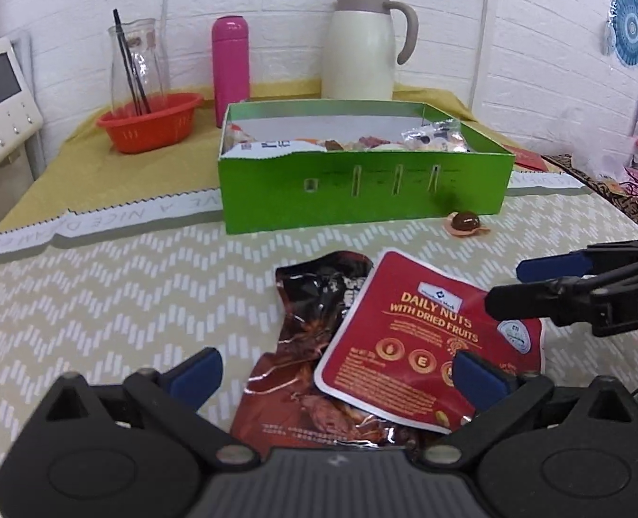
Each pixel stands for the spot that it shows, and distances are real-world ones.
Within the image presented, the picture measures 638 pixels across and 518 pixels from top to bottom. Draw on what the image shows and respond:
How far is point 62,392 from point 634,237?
0.559 meters

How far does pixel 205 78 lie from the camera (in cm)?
59.0

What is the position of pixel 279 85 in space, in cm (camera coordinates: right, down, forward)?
(-8.1, -33.7, 62.7)

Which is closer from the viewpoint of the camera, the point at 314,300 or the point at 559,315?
the point at 559,315

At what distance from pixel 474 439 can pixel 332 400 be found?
0.360ft

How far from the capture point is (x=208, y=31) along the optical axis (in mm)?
534

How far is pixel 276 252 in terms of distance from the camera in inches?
11.07

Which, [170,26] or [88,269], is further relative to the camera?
[170,26]

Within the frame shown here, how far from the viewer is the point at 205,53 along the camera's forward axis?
55.9 cm

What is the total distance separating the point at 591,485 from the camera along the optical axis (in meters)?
0.036

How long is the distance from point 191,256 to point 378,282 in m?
0.154

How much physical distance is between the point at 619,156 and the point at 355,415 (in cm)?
149.1

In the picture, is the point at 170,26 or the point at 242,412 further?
the point at 170,26

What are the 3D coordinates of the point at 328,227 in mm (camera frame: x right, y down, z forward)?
(8, -28, 311)

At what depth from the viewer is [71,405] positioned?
0.076 m

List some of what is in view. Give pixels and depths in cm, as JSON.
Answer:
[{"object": "worktop", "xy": [93, 306], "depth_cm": 22.5}, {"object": "crumpled dark pouch", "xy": [311, 311], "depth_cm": 20.8}]

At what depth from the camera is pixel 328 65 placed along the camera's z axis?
564mm

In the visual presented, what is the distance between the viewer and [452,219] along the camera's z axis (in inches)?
12.67
